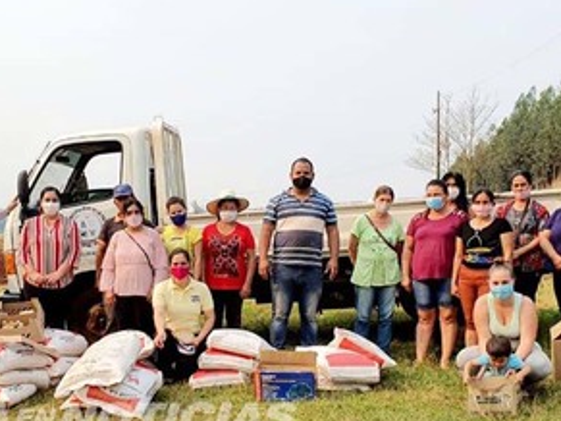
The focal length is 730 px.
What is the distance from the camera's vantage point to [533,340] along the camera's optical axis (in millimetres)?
5116

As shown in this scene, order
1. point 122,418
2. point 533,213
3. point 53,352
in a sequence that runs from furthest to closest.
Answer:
1. point 533,213
2. point 53,352
3. point 122,418

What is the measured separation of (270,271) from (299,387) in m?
1.41

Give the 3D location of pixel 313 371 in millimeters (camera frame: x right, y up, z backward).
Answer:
(221, -1133, -5203)

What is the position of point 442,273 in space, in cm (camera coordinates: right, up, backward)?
(127, -50, -599)

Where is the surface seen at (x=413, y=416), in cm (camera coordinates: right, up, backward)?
(81, -127, -465)

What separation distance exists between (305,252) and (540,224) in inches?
81.6

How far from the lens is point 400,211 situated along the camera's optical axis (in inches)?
281

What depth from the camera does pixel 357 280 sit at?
6204mm

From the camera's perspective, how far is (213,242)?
6.23 metres

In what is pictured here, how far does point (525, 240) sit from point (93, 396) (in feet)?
12.8

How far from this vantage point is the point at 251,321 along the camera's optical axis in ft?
30.4

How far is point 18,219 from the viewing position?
22.1 ft

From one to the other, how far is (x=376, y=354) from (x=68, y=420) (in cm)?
231

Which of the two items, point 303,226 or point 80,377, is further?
point 303,226

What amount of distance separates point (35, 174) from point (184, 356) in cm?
256

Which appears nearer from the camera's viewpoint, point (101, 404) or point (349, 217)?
point (101, 404)

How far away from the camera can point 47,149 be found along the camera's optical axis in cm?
705

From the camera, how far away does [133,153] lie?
701 cm

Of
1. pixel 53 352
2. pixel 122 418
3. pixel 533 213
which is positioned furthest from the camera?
pixel 533 213

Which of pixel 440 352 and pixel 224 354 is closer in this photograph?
pixel 224 354

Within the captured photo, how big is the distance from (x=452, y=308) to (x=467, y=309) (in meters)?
0.18

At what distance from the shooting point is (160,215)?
7.17 m
